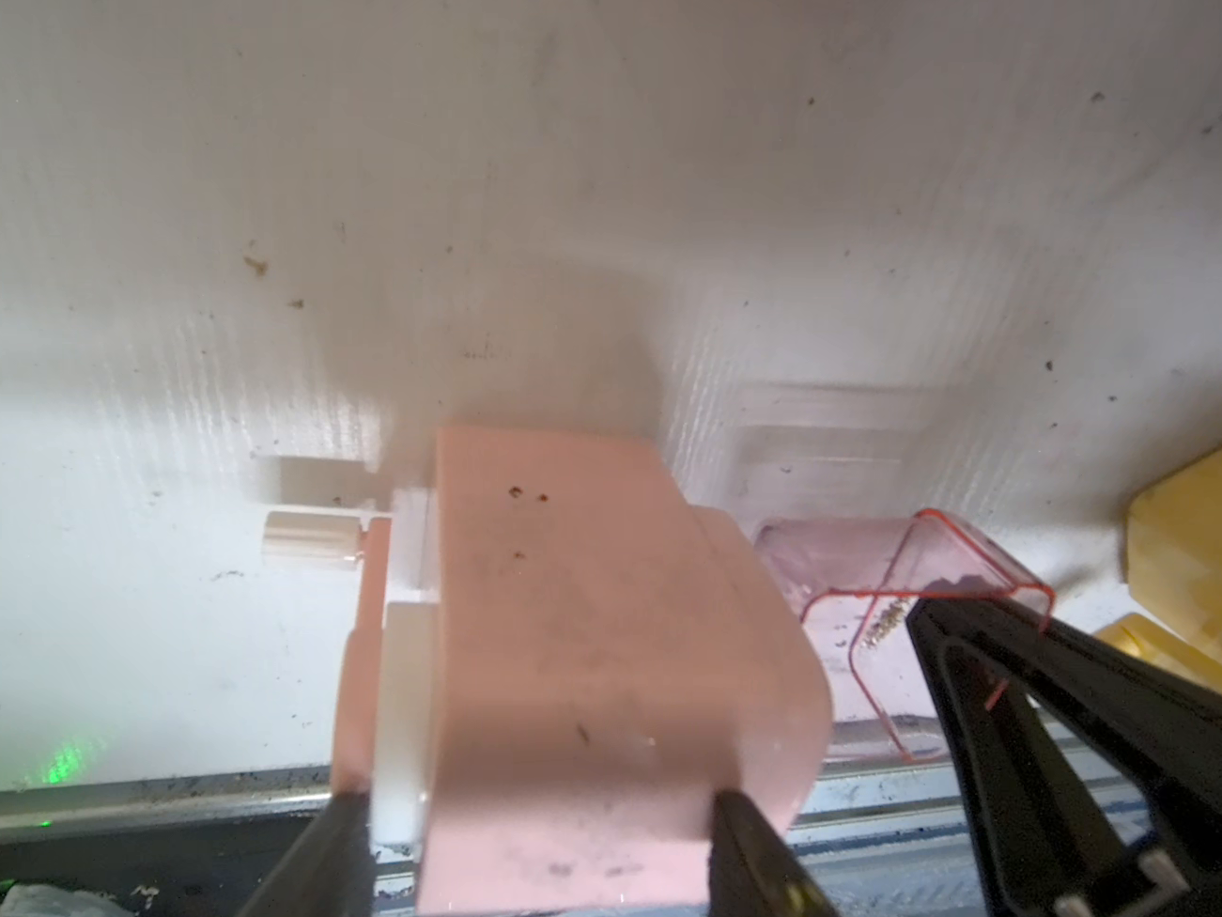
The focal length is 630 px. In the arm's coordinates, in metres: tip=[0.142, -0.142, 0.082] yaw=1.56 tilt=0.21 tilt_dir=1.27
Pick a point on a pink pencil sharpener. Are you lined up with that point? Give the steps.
Pink pencil sharpener: pixel (579, 649)
Where the gripper would land: (540, 826)
Gap right in the picture: about 0.008 m
Gap up in the picture: about 0.024 m
Picture right, in the arm's axes = (cos(yaw), sin(yaw)) = (cos(1.56), sin(1.56)) = (0.011, 1.000)
Picture up, in the arm's axes = (-sin(yaw), cos(yaw)) = (-1.000, 0.011)
Move = gap right * picture right + gap up * picture up = 0.008 * (0.011, 1.000) + 0.024 * (-1.000, 0.011) = (-0.024, 0.008) m
New position = tip + move = (0.142, -0.142) + (-0.024, 0.008) = (0.118, -0.134) m
Distance to move = sqrt((-0.024)^2 + 0.008^2) = 0.025 m
Lined up (within 0.02 m)? 0.025 >= 0.02, so no
